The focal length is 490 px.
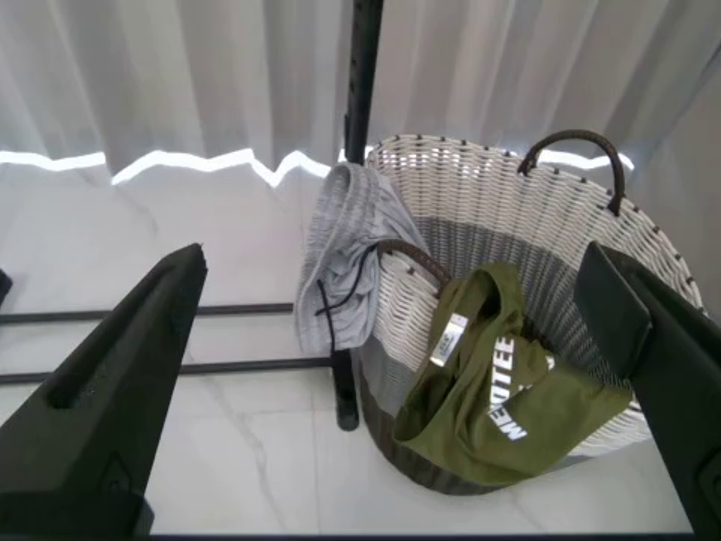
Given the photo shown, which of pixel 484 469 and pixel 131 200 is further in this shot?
pixel 131 200

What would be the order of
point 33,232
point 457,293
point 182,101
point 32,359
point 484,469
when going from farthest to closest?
point 182,101 > point 33,232 > point 32,359 > point 484,469 > point 457,293

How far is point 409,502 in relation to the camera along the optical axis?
809 millimetres

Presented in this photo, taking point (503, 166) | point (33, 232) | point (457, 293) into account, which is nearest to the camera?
point (457, 293)

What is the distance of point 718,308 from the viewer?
113.1 cm

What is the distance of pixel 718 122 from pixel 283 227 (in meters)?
1.094

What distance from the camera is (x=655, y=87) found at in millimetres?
1425

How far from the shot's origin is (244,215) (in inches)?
49.21

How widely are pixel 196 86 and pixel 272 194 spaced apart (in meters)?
0.348

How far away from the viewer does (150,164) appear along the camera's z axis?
1.355 m

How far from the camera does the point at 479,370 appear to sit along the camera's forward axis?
1.573ft

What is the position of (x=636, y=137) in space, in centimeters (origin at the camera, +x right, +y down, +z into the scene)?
(87.7, -42.3, 154.1)

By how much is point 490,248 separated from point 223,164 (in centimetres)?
87.0

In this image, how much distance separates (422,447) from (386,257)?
0.718 feet

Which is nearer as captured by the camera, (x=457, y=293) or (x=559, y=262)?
(x=457, y=293)

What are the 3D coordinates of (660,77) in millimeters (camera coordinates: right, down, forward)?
(868, -559, 1399)

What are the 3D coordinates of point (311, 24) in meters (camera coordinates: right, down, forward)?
(-0.118, -0.601, 1.182)

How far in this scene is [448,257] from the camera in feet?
2.891

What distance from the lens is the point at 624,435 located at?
503mm

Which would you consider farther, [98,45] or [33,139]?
[33,139]

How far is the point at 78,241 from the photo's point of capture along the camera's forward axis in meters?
1.130

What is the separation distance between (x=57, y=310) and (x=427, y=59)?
1078 mm

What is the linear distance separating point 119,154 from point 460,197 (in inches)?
40.13
